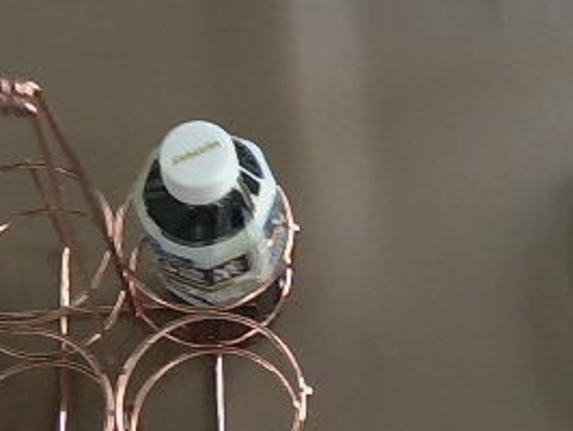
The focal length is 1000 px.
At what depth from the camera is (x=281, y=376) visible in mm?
573

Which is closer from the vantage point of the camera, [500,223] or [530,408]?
[530,408]

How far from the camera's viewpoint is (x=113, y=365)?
1.911 feet

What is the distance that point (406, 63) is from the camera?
0.671 meters

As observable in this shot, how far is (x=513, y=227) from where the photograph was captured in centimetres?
62.3

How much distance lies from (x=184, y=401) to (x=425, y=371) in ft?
0.462

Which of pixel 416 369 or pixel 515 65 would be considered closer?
pixel 416 369

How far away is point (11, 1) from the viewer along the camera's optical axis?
0.682 m

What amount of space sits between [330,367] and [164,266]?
17.0 centimetres

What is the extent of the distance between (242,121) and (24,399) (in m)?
0.217

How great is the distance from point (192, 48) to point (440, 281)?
0.226m

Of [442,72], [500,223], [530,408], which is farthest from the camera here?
[442,72]

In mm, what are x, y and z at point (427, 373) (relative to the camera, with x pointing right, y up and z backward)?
(83, -93, -583)

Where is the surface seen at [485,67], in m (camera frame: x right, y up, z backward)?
(0.134, 0.100, -0.671)

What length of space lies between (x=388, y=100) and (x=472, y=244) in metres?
0.113

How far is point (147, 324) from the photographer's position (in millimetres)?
584

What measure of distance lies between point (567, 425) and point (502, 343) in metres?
0.060

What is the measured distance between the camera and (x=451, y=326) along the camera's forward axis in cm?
59.6

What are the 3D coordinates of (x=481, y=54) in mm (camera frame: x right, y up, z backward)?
(132, 109, -675)

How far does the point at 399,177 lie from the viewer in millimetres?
636

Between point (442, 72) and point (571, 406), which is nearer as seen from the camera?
point (571, 406)

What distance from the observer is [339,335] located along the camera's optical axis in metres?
0.592

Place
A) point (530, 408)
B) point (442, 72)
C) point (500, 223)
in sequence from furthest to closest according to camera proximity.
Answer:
point (442, 72), point (500, 223), point (530, 408)
